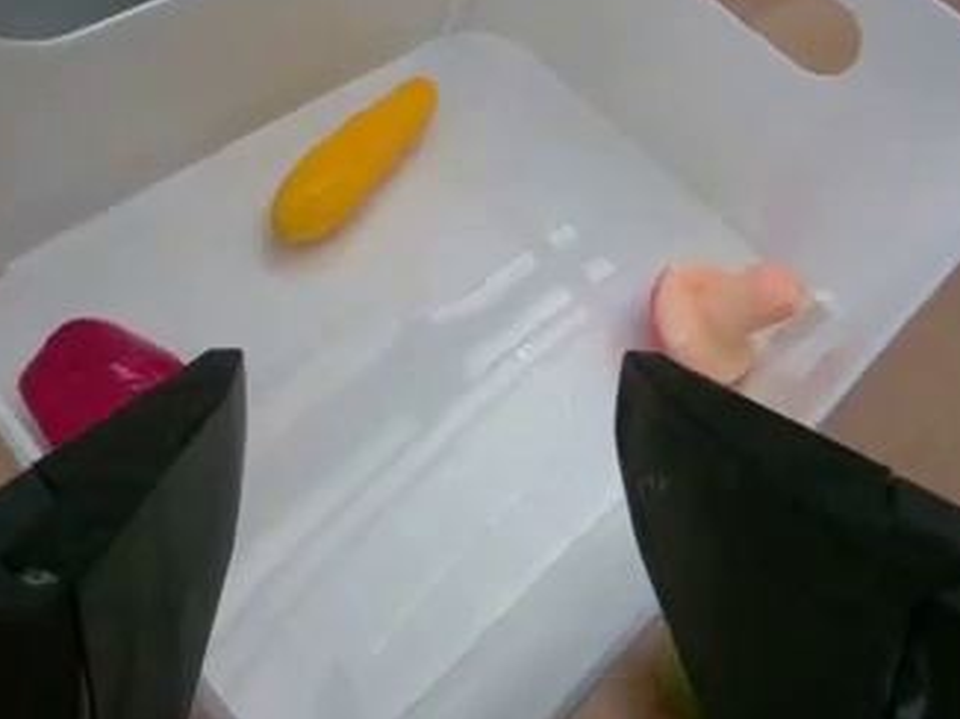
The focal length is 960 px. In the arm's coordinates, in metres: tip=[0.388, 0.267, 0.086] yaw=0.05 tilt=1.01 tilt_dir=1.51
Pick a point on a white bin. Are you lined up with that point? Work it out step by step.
White bin: pixel (876, 75)
Where the gripper would land if lowered straight down: (322, 618)
Offset right in the image ≈ 0.112 m
Offset up in the image ≈ 0.104 m
Image right, in the arm's axes = (cos(yaw), sin(yaw)) = (cos(0.05), sin(0.05)) = (0.999, 0.050)
Image up, in the arm's axes = (-sin(yaw), cos(yaw)) = (-0.050, 0.999)
Move = offset right × image right + offset up × image up = 0.112 × (0.999, 0.050) + 0.104 × (-0.050, 0.999) = (0.107, 0.109) m
Target = tip + move = (0.388, 0.267) + (0.107, 0.109) = (0.495, 0.376) m
Length of the move = √(0.107² + 0.109²) = 0.153 m
Lined up (within 0.02 m)? 0.153 ≥ 0.02, so no
